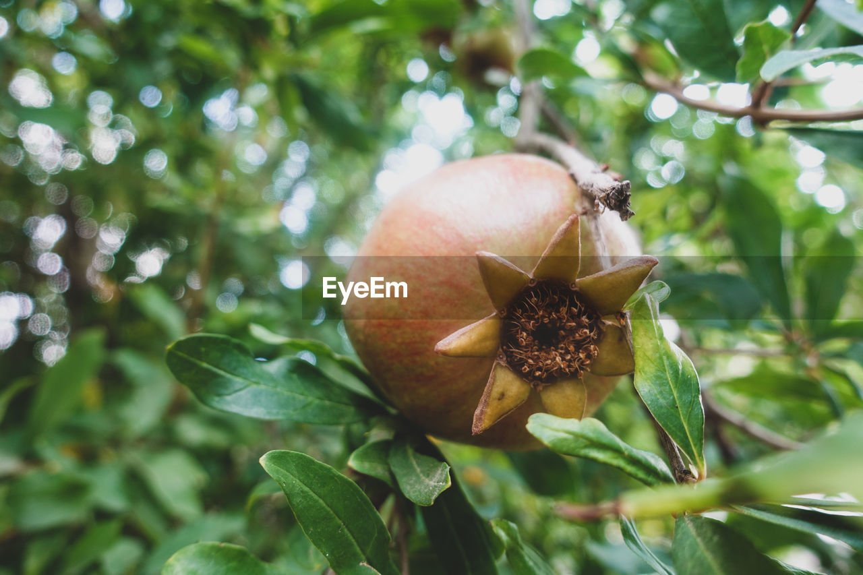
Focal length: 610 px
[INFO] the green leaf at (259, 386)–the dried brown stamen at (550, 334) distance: 7.7 cm
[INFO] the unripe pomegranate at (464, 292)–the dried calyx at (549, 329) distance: 2.1 cm
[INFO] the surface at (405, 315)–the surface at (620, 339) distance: 4.9 cm
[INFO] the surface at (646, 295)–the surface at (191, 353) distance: 11.2 cm
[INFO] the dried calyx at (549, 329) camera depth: 13.4 cm
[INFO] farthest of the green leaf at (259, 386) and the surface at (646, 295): the green leaf at (259, 386)
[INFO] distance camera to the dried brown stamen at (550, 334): 13.4 cm
